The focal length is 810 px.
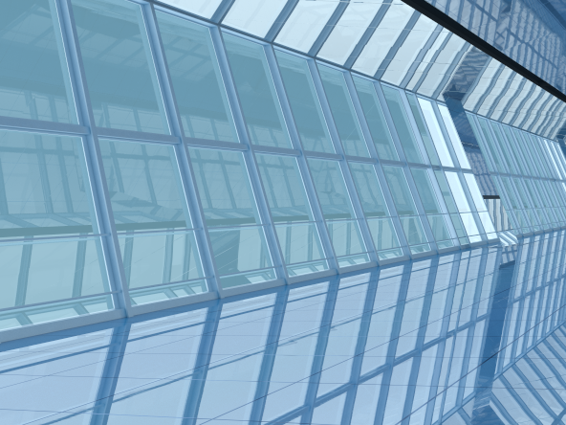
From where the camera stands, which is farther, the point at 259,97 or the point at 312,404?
the point at 259,97

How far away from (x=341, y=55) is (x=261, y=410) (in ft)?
42.2

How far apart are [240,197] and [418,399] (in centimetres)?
3519

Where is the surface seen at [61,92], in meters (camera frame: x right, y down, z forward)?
(-12.94, -6.95, 48.51)

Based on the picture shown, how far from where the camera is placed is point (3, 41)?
166 ft

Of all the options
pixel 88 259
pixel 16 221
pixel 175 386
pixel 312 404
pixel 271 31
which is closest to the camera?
pixel 312 404

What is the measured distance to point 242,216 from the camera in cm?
3968

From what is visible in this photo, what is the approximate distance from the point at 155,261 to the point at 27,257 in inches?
373

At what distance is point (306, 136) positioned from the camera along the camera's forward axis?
3886 centimetres

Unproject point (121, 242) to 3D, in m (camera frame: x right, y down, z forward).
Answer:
(-8.25, 1.29, 44.92)

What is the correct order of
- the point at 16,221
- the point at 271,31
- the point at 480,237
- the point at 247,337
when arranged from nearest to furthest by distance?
the point at 247,337, the point at 271,31, the point at 480,237, the point at 16,221

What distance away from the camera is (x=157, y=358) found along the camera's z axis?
7074 mm

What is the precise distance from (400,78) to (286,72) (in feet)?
68.9

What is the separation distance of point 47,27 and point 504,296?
44.7 meters

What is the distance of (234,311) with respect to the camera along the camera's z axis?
10.3 m

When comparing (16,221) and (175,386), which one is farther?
(16,221)

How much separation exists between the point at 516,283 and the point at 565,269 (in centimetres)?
239

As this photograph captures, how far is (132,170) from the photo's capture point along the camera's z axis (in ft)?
147

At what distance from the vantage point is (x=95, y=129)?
1081cm

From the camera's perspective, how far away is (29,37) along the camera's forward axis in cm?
5003

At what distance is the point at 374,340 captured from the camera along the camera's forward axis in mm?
7236

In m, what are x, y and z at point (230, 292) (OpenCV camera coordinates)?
(-0.72, 1.06, 12.54)

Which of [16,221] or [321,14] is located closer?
[321,14]
